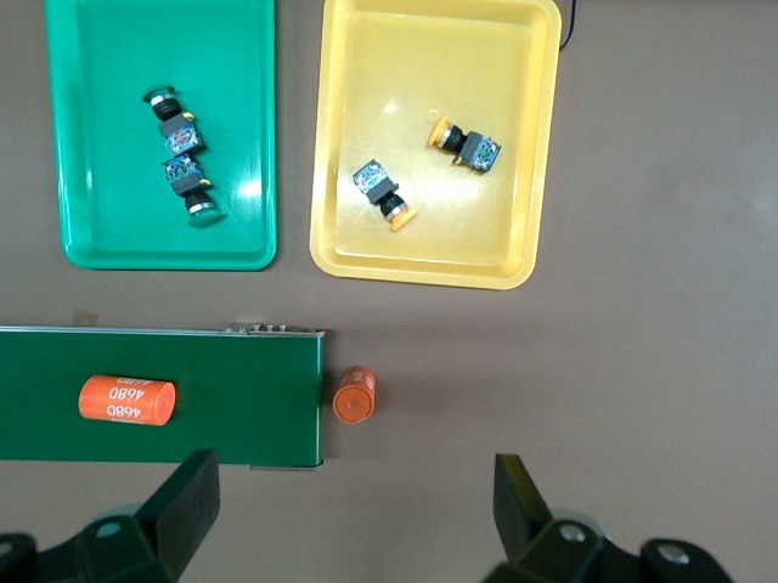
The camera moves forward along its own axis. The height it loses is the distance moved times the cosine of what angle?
approximately 6 degrees
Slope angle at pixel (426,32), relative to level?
approximately 1 degree
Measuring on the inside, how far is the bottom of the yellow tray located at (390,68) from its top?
approximately 2.6 centimeters
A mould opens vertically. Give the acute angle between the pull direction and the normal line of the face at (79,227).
approximately 58 degrees
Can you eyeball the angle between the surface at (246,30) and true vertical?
approximately 88 degrees
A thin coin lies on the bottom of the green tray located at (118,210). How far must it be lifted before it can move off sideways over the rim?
approximately 2.1 centimeters
